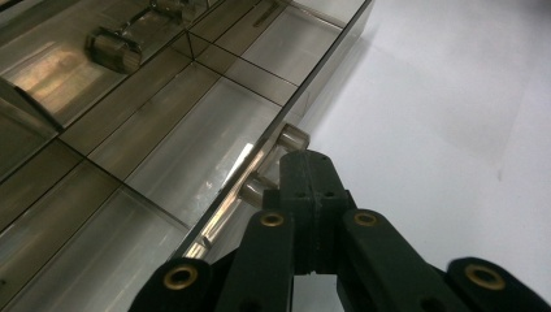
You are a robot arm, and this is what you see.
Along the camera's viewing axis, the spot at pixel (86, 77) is 8.0 centimeters out.
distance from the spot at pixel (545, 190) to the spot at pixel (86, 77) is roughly 19.3 centimeters
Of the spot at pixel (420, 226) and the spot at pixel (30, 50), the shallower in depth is the spot at pixel (30, 50).
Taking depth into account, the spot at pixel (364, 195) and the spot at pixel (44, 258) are 12.4 centimeters apart.
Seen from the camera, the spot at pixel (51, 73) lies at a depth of 7.1 centimeters.
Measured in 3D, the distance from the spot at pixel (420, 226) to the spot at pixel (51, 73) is 13.7 centimeters.
